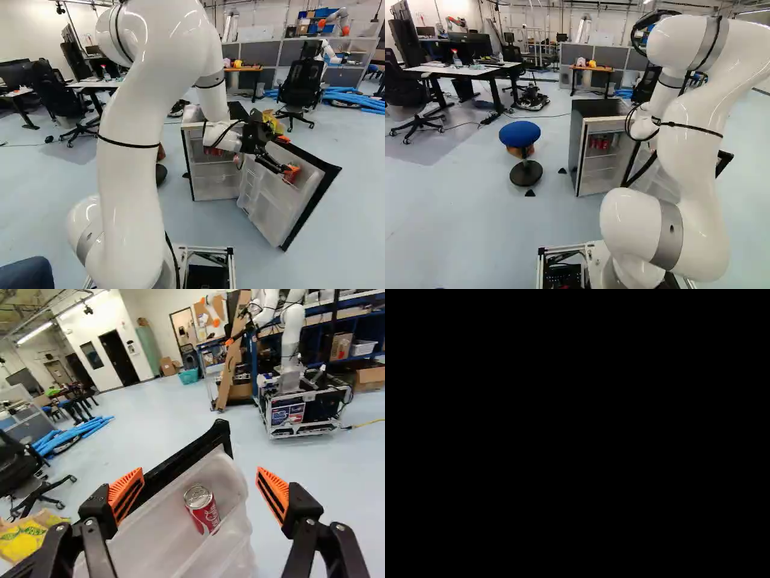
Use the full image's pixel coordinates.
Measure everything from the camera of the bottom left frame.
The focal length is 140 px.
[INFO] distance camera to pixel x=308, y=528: 10 centimetres
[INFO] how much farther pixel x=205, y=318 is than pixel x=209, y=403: 293 centimetres
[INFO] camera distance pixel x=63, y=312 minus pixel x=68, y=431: 196 centimetres
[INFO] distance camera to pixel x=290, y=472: 108 centimetres
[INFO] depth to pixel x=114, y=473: 155 centimetres
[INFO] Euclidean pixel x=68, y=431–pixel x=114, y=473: 189 centimetres
